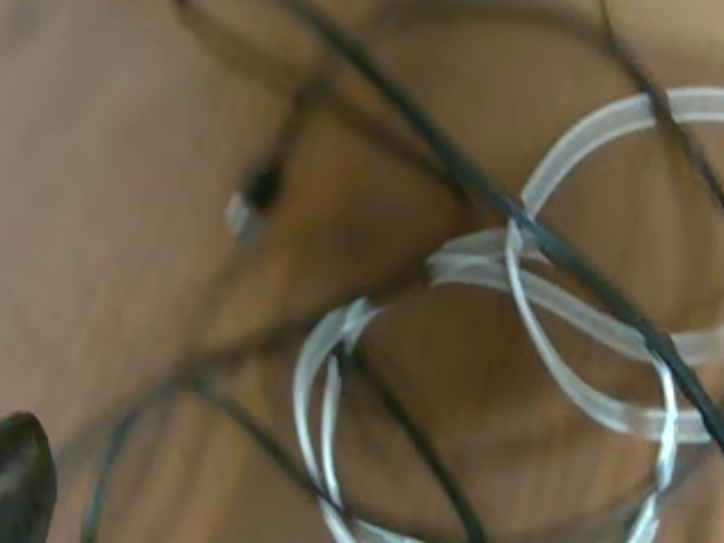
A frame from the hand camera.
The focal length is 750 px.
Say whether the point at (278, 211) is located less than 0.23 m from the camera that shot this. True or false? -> false
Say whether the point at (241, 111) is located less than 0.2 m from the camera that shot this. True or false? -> false
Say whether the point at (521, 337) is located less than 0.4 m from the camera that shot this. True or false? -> true
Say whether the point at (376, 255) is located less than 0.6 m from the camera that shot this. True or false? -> true
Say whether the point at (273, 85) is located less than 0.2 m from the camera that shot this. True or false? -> false
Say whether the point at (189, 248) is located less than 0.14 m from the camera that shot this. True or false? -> false
